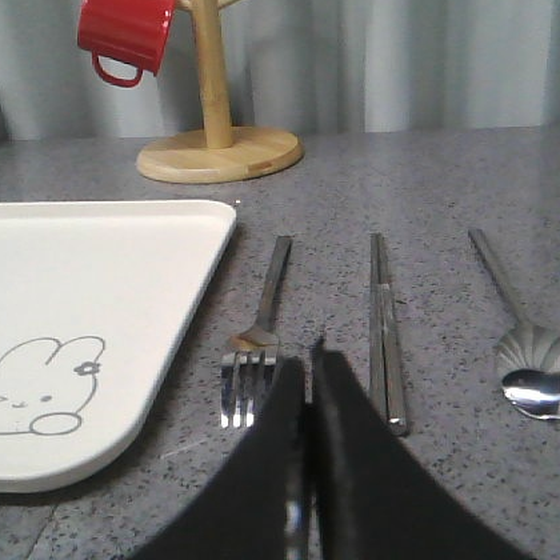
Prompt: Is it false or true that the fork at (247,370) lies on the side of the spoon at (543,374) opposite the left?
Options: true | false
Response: false

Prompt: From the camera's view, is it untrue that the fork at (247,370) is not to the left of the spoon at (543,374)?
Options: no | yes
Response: yes

